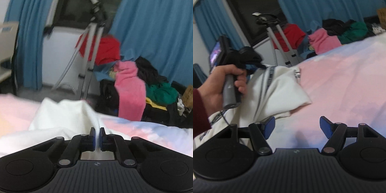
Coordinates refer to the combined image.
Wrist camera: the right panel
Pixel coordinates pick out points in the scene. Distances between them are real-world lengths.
the spot at (322, 37)–the spot at (359, 10) distance:
81.4 cm.
camera distance difference the spot at (354, 94) vs the spot at (352, 119):
4.6 cm.
3D dist the spot at (354, 94) to the spot at (355, 51):
24.3 cm.
more distant of the spot at (359, 10) / the spot at (363, 65):
The spot at (359, 10).
more remote of the spot at (367, 82) and the spot at (322, 37):
The spot at (322, 37).
sensor-to-spot at (355, 51) distance:
37.3 cm.
